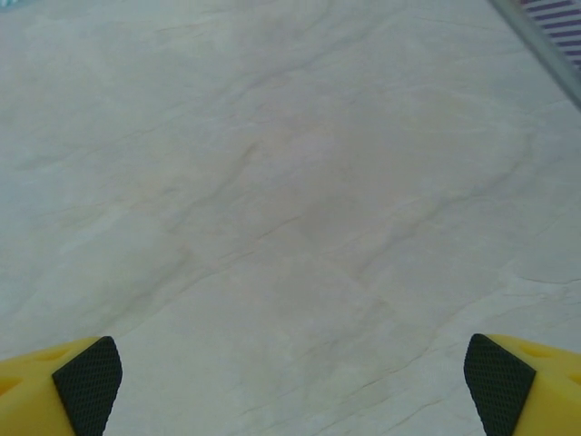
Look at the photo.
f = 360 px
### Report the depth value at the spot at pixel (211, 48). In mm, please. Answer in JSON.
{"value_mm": 314}

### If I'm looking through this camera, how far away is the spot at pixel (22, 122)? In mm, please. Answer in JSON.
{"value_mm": 303}

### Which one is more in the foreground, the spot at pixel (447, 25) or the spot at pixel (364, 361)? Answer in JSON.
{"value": "spot at pixel (364, 361)"}

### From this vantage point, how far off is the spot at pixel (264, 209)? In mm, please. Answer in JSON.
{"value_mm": 262}

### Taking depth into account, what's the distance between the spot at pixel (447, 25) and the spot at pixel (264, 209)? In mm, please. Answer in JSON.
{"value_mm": 224}

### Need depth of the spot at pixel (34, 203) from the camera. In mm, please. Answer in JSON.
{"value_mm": 276}

